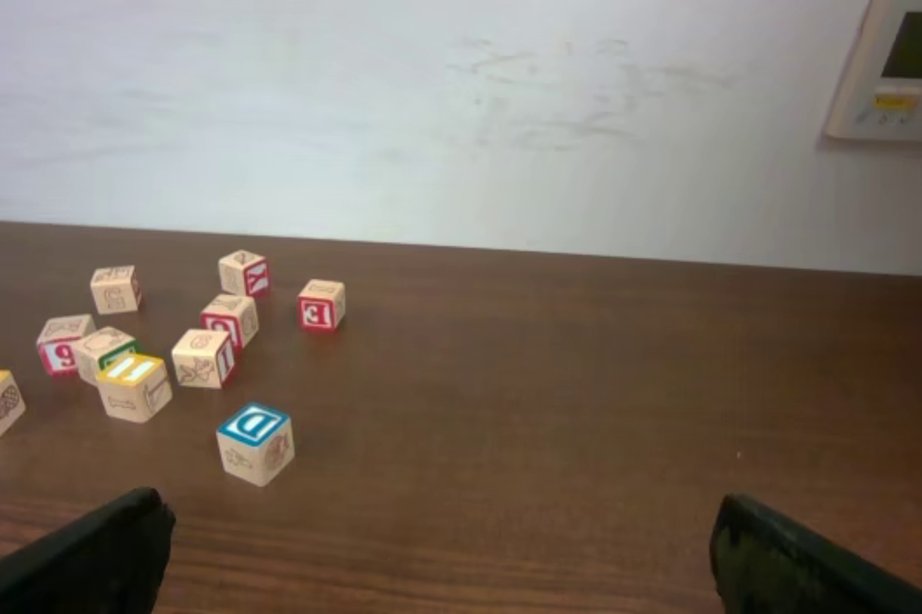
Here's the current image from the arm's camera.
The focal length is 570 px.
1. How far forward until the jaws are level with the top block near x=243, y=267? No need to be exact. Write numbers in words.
Thirty-nine centimetres.
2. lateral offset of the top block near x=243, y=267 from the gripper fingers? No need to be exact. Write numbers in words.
Seventeen centimetres left.
